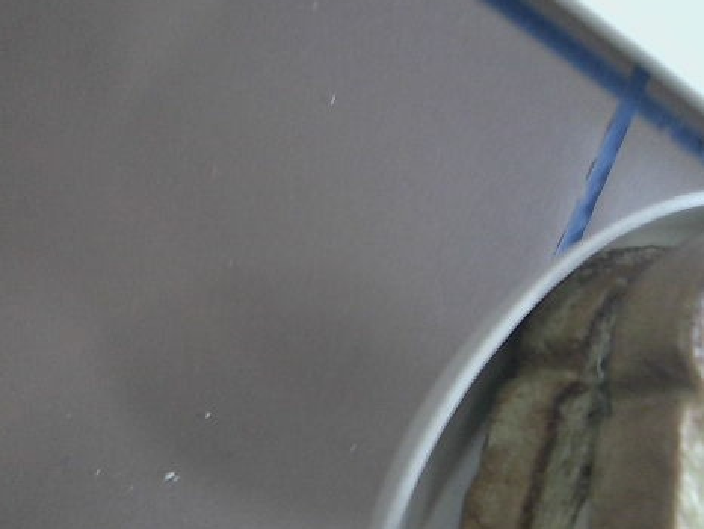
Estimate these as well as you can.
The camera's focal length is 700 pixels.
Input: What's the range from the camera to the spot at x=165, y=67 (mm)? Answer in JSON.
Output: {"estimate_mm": 231}
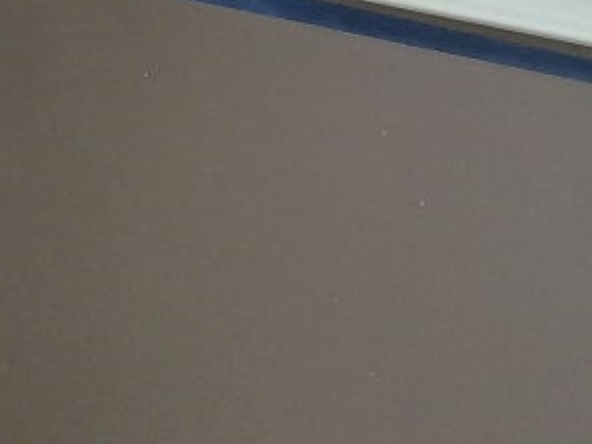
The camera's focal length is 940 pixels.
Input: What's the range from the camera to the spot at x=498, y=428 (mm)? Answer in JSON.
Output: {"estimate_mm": 365}
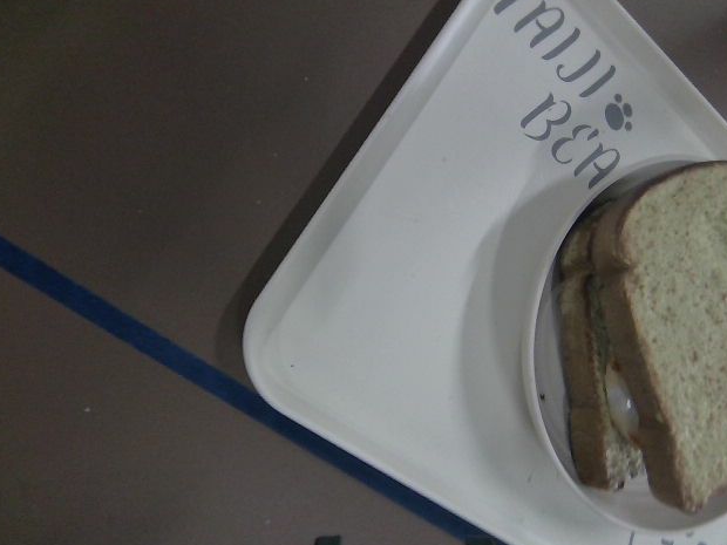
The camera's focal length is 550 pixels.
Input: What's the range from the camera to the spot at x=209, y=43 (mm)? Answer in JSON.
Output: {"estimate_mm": 224}
